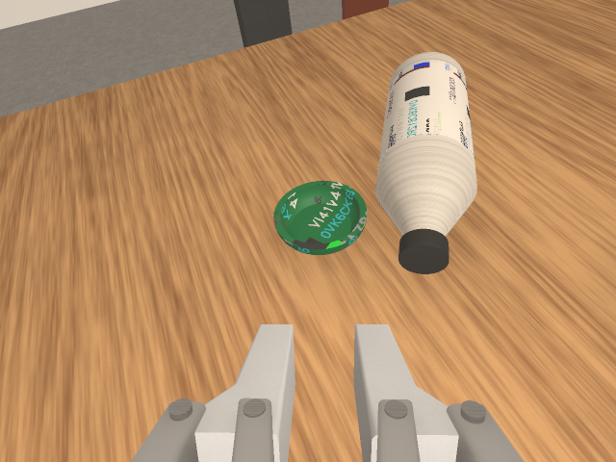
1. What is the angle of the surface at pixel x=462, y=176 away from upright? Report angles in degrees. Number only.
40
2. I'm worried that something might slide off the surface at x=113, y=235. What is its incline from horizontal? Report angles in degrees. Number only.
0
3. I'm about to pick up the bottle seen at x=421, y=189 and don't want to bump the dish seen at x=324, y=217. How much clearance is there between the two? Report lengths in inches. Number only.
0.4
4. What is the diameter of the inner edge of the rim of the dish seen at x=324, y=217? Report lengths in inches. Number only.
2.5
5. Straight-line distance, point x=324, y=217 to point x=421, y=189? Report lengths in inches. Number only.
3.5
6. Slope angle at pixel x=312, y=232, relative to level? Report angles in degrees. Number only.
0
